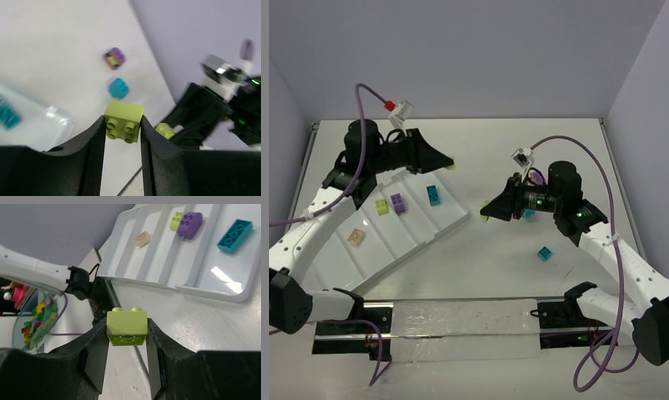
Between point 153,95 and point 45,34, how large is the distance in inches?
17.31

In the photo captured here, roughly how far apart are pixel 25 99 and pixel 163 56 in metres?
0.636

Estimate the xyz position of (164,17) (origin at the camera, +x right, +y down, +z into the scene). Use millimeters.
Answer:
(160, -373, 724)

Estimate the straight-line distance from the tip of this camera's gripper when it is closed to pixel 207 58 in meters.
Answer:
0.213

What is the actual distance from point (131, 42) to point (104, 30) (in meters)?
0.133

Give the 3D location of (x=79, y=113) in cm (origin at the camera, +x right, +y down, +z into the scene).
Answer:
(-13.8, 4.1, 43.7)

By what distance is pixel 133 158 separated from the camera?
53.1 centimetres

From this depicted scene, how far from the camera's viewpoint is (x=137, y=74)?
63.8cm

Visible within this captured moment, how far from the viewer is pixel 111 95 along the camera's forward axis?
1.732ft

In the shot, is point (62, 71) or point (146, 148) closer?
point (146, 148)

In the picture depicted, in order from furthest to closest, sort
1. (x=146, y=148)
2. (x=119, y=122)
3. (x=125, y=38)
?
(x=125, y=38) > (x=119, y=122) > (x=146, y=148)

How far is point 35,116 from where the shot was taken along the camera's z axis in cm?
36.2

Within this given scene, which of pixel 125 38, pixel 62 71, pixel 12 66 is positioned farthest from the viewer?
pixel 125 38

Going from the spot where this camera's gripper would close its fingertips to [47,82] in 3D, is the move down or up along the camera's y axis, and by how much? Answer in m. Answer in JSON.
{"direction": "up", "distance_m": 0.060}

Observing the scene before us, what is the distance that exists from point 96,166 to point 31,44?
410 millimetres

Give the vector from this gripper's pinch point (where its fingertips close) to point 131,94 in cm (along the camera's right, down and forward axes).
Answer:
(1.3, -3.4, 44.4)

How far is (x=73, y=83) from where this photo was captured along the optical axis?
444 mm

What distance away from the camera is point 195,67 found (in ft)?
2.365

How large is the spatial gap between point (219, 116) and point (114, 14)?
54.2 cm

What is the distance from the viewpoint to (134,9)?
0.754 m

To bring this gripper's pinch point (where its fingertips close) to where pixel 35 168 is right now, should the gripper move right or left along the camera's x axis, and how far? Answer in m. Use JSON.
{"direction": "left", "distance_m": 0.016}

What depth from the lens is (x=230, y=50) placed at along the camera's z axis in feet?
2.027

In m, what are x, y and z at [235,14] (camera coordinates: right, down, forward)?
(0.380, -0.305, 0.571)

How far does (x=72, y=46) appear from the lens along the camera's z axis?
0.466 metres

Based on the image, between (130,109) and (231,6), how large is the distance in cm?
66.0

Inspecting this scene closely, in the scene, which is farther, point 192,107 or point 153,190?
point 192,107

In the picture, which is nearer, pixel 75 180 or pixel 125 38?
pixel 75 180
